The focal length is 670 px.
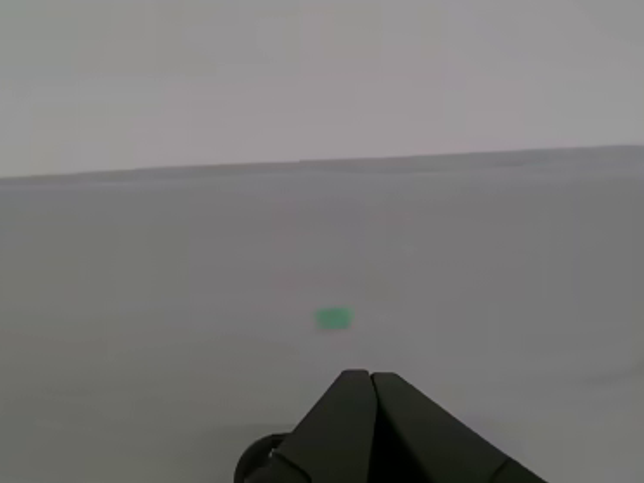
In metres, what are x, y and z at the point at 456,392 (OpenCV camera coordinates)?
(0.096, 0.108, 0.480)

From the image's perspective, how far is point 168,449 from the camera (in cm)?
45.3

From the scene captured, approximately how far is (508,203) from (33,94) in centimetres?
41.3

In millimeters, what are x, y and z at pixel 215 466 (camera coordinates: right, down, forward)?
(-72, 151, 444)

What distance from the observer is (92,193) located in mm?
621

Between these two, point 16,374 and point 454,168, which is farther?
point 454,168

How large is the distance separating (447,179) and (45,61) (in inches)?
13.87

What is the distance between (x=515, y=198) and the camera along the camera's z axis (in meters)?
0.604

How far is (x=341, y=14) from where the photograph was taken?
0.511 m

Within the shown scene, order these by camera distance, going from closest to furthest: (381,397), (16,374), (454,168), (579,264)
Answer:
(381,397)
(16,374)
(579,264)
(454,168)

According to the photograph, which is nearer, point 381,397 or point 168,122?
point 381,397

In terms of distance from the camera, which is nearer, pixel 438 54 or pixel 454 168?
pixel 438 54

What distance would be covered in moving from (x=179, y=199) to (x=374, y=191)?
0.586 feet

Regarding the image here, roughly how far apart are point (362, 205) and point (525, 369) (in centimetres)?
20.5

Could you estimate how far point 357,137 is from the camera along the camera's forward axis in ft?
1.968

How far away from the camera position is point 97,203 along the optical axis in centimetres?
61.5

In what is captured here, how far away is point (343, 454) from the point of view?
0.241ft

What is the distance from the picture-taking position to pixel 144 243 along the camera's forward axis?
0.585 meters

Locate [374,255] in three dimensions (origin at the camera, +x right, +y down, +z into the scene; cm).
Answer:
(4.4, 1.2, 56.9)

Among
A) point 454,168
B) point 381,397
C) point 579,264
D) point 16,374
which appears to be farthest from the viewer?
point 454,168

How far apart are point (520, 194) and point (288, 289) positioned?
0.227 m

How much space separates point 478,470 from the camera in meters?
0.070

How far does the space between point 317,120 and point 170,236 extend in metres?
0.163
